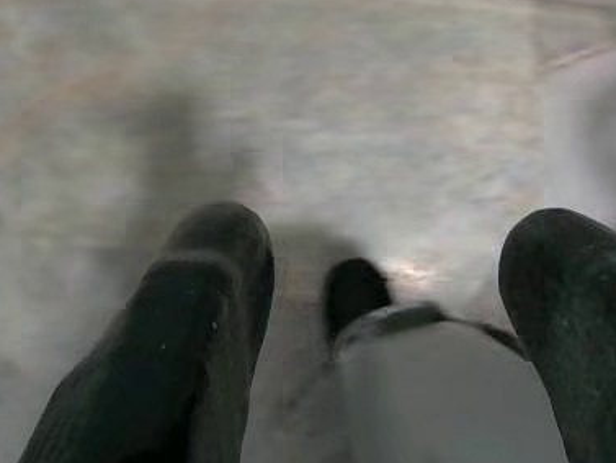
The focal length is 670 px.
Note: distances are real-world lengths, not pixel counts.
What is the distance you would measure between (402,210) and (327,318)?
0.428 ft

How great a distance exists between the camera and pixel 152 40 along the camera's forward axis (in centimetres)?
67.1

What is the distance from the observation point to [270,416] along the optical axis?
670mm

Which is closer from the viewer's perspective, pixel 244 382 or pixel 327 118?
pixel 244 382

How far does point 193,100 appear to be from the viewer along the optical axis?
0.671 m

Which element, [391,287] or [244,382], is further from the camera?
[391,287]

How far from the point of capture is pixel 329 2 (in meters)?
0.664

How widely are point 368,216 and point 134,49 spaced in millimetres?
292

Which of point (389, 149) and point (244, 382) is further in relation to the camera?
point (389, 149)

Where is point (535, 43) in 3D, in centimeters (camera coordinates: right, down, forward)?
(23.5, -19.3, 66.0)

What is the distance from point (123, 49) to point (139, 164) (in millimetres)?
119

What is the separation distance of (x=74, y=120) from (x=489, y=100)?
422 mm

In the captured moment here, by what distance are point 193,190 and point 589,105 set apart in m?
0.414

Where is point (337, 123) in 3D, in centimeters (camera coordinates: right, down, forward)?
(3.1, -10.9, 66.6)

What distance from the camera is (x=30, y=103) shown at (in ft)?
2.214

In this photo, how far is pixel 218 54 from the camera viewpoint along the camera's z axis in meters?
0.669

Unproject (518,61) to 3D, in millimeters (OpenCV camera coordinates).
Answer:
(218, -174, 661)

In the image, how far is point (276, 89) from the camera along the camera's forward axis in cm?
66.8

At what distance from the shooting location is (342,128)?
666 mm

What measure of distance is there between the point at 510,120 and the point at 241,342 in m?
0.632

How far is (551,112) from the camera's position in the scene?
26.01 inches
